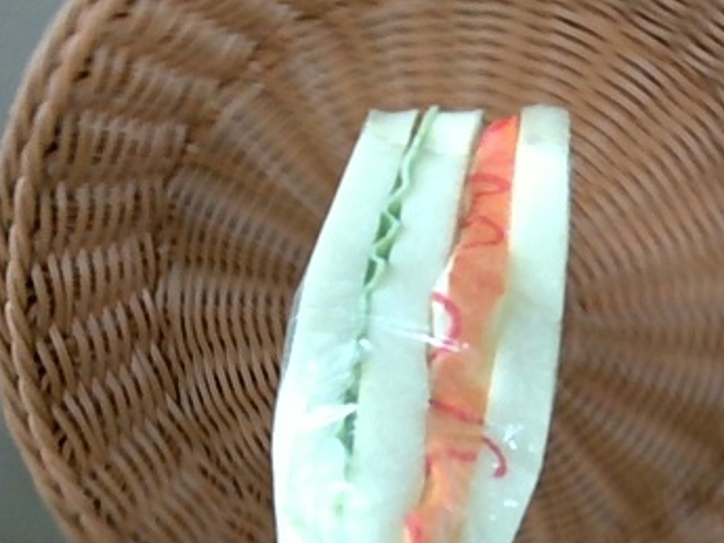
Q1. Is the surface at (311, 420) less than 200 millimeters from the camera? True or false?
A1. True.

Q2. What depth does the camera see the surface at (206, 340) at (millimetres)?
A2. 297

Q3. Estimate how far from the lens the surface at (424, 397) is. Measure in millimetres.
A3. 140

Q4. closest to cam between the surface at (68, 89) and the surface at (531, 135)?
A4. surface at (531, 135)

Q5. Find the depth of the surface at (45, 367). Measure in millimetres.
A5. 270

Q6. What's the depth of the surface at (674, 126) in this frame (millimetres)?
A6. 258

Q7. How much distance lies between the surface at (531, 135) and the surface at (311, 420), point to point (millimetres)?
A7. 77

